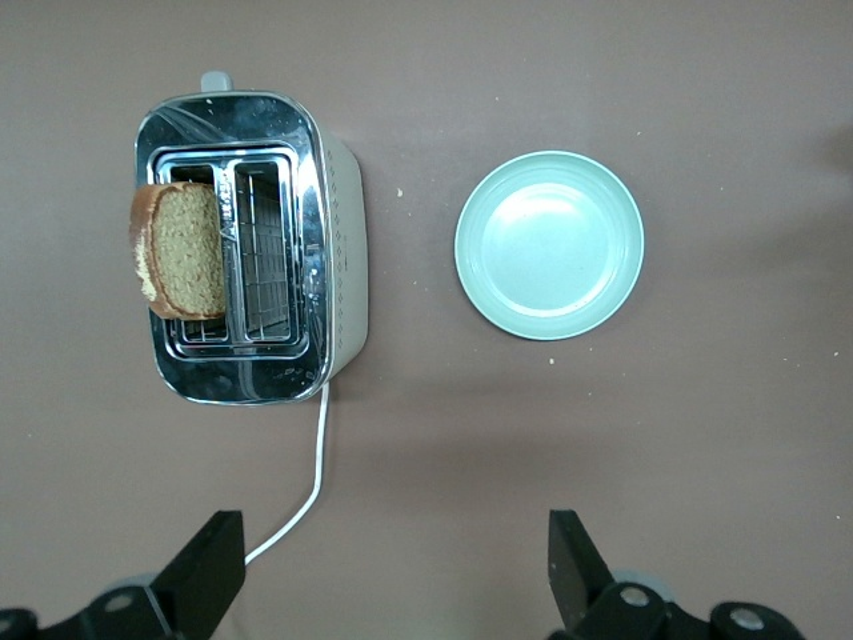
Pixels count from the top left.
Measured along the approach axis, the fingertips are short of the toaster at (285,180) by twenty-five centimetres.
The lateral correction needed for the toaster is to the left.
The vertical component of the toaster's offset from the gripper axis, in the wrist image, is fifteen centimetres up.
